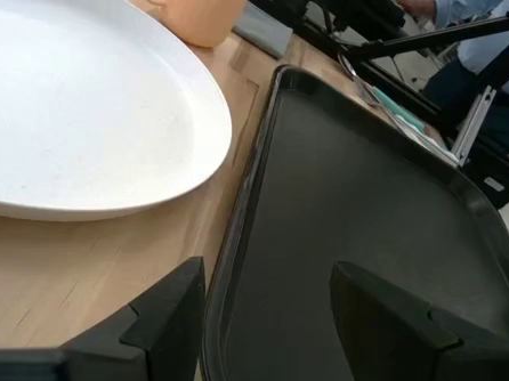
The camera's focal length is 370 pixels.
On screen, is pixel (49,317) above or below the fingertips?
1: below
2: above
1
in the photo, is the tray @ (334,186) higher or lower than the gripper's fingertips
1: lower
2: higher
2
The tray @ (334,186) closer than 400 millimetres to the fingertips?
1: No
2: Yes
2
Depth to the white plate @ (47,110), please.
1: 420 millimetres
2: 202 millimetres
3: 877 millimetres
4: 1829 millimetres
2
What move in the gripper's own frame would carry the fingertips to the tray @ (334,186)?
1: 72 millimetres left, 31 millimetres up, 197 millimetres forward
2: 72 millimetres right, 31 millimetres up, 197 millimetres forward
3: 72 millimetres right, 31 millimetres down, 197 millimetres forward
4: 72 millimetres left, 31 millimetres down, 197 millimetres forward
3
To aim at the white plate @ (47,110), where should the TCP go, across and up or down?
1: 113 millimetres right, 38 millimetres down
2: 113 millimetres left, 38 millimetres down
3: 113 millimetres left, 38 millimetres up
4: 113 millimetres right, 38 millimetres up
3
